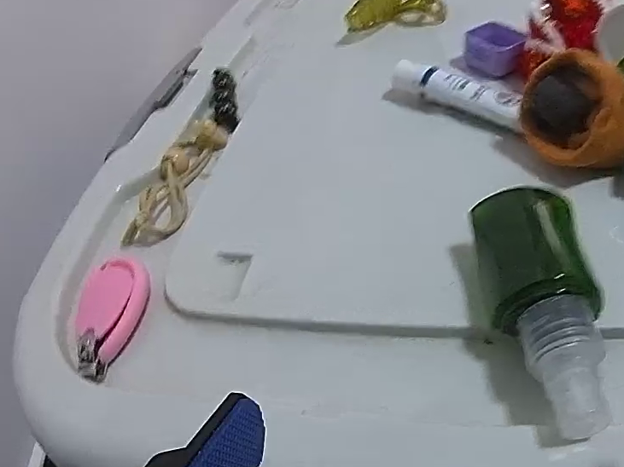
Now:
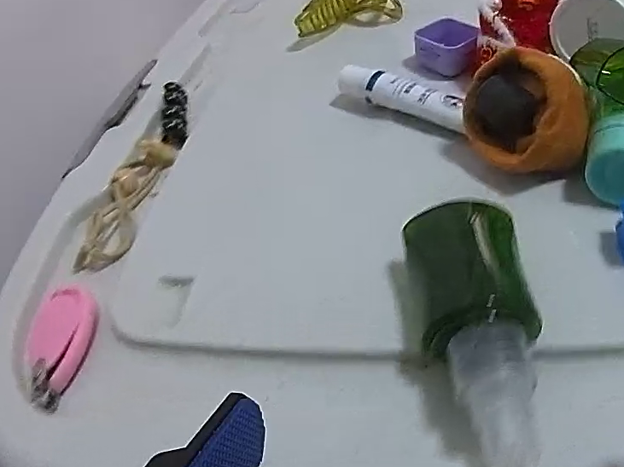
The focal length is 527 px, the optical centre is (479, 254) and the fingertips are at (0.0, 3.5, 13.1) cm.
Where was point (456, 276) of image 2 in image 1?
[523, 257]
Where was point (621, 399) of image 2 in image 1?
out of view
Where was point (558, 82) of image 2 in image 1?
[612, 84]
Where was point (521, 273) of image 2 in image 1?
[583, 255]
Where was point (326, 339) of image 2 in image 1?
[391, 316]
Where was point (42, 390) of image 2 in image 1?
[89, 360]
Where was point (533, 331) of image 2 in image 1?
[597, 309]
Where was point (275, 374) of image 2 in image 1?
[337, 348]
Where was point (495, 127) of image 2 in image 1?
[550, 124]
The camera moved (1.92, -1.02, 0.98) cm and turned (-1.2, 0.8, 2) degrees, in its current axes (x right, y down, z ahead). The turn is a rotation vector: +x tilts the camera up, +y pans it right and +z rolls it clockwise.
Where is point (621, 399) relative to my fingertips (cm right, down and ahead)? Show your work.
Match in image 1: out of view, so can't triangulate
Depth ≈ 15.7 cm
Right of the camera ≈ 4.5 cm
Down from the camera ≈ 4.5 cm
From the fingertips = (right, down, depth) − fingertips = (4.5, 4.5, 15.7) − (0.0, 3.5, 13.1) = (4.5, 1.0, 2.6) cm
Would the fingertips close on that exact spot? no
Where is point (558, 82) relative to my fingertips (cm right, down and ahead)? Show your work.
Match in image 1: (612, 84)
Lens distortion: too large to triangulate
Depth ≈ 19.7 cm
Right of the camera ≈ 3.1 cm
Down from the camera ≈ -6.8 cm
From the fingertips = (right, down, depth) − fingertips = (3.1, -6.8, 19.7) − (0.0, 3.5, 13.1) = (3.1, -10.3, 6.6) cm
Would the fingertips close on that exact spot? no
